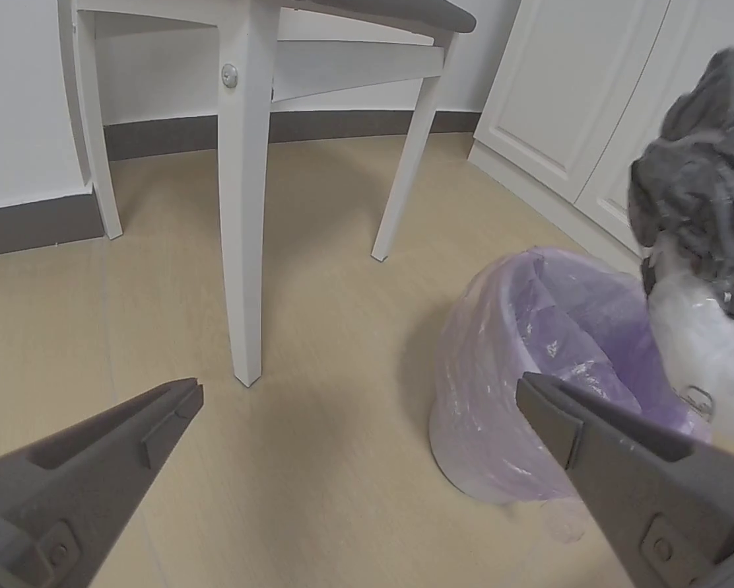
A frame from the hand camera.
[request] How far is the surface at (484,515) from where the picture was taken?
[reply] Around 38.4 centimeters.
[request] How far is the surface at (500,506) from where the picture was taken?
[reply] Around 39.4 centimeters.
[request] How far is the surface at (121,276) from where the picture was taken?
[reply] Around 46.8 centimeters.
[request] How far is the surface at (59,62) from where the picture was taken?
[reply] Around 28.1 centimeters.
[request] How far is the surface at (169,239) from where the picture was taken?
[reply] Around 54.5 centimeters.
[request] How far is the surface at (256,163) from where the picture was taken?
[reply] Around 21.0 centimeters.
